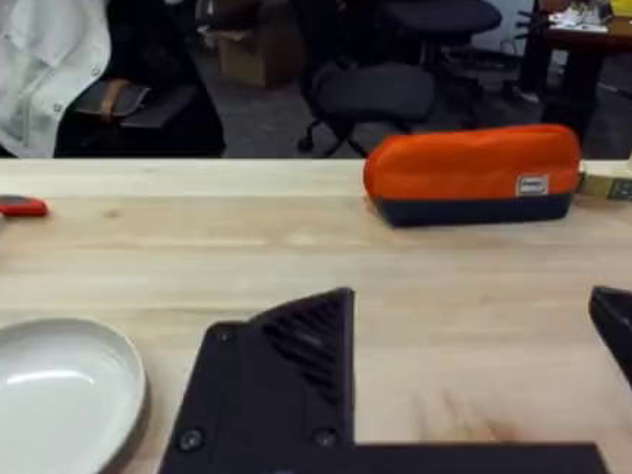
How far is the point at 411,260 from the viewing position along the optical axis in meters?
0.508

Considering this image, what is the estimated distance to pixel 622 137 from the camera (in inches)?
92.88

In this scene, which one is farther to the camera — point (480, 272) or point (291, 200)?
point (291, 200)

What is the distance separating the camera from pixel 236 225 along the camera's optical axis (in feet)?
1.808

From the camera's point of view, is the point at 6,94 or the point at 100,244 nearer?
the point at 100,244

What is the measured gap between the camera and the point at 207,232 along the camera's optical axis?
1.783 ft

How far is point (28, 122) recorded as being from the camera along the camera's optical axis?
3.590ft

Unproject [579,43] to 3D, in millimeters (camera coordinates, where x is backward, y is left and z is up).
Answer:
(-1380, -698, 512)

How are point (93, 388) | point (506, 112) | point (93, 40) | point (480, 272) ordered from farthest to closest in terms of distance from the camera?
point (506, 112)
point (93, 40)
point (480, 272)
point (93, 388)

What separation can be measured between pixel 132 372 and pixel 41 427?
0.224ft

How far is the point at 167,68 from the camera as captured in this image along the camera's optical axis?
3.801 feet

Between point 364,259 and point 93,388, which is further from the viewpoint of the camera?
point 364,259

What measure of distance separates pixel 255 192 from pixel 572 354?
0.355 meters

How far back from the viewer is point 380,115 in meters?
1.370

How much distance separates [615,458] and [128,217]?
1.584 ft

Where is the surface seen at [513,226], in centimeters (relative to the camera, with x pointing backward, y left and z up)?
(-54.5, -20.7, 1.1)

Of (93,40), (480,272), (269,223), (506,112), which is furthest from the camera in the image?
(506,112)

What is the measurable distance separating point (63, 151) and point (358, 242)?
32.31 inches

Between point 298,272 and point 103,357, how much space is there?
0.176m

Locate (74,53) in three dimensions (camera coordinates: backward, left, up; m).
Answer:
(-1.074, 0.462, 0.351)

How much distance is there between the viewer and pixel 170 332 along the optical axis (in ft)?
1.473

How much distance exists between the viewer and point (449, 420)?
0.382 m

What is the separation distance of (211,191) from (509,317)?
0.337 metres
